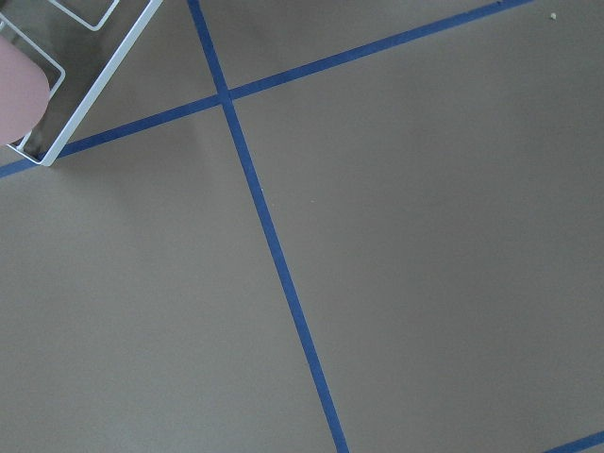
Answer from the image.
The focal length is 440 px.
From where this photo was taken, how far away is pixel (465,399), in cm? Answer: 39.3 cm
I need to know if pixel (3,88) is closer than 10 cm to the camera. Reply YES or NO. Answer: NO
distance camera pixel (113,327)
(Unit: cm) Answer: 39.0 cm
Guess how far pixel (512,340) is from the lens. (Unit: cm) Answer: 39.4 cm
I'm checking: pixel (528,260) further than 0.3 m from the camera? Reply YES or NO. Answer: YES
